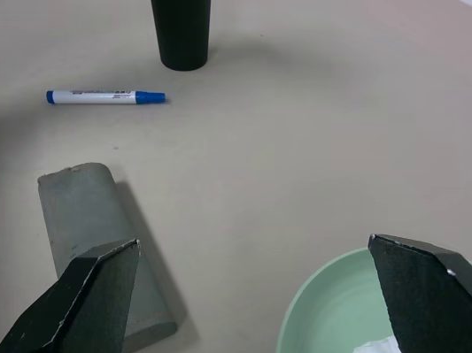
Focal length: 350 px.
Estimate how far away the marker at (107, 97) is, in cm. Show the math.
True size ≈ 12.2 cm
Edges: (46, 97), (165, 97)
Size in the image = 165 - 46 = 119 px
Distance = focal length * true size / size in the image = 350 * 12.2 / 119 = 35.9 cm
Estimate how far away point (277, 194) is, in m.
0.295
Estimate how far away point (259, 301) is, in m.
0.237
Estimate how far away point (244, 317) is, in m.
0.230
